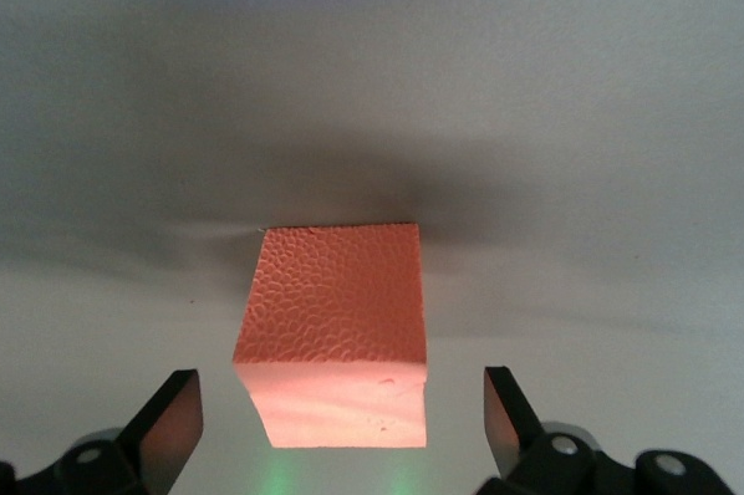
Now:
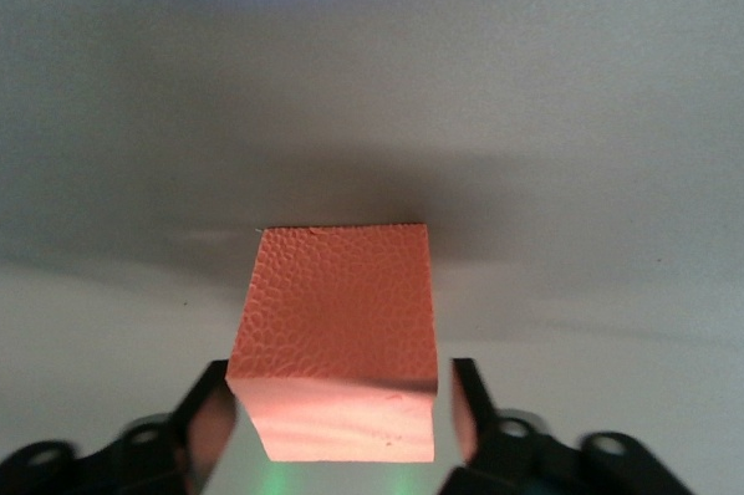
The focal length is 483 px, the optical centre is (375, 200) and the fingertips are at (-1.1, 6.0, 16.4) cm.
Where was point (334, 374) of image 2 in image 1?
[331, 359]
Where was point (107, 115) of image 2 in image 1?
[113, 116]
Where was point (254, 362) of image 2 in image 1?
[258, 348]
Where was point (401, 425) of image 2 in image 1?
[394, 409]
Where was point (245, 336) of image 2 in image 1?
[249, 325]
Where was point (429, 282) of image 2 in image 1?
[420, 276]
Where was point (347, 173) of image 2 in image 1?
[345, 174]
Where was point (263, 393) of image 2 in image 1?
[265, 377]
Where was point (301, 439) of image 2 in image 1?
[301, 424]
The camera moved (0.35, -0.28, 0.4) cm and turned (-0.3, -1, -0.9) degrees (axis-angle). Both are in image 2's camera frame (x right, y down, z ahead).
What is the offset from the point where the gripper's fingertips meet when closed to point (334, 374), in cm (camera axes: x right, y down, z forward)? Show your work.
Same point in image 1: (331, 359)
Lens distortion: small, but the shift is too small to rely on once the turn is undone
Depth: about 14.0 cm
Right of the camera = (x - centre x) * depth / focal length = (334 - 375) * 14.0 / 483 = -1.2 cm
Down from the camera = (y - centre y) * depth / focal length = (374 - 200) * 14.0 / 483 = 5.0 cm
Offset = (right, down, depth) - fingertips = (-1.2, 5.0, 14.0) - (-1.1, 6.0, 16.4) = (-0.1, -1.0, -2.4) cm
Would closing now pinch that exact spot? maybe
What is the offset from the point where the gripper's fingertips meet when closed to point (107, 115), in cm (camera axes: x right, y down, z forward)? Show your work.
Same point in image 1: (113, 116)
Lens distortion: small
With the camera's turn undone = (113, 116) rotated by (0.3, 1, 0.9) degrees = (125, 110)
Disparity in x = 125 - 107 = 18 px
Pixels from centre = 125 - 375 = -250 px
Depth = (focal length * move right - pixels from centre * move ahead) / disparity = (483 * 0.35 - (-250) * 0.4) / 18 = (169.05 - (-100)) / 18 = 269.05 / 18 = 14.9 cm
Right of the camera = (x - centre x) * depth / focal length = (107 - 375) * 14.9 / 483 = -8.3 cm
Down from the camera = (y - centre y) * depth / focal length = (115 - 200) * 14.9 / 483 = -2.6 cm
Offset = (right, down, depth) - fingertips = (-8.3, -2.6, 14.9) - (-1.1, 6.0, 16.4) = (-7.2, -8.6, -1.5) cm
Would closing now pinch that exact spot? no
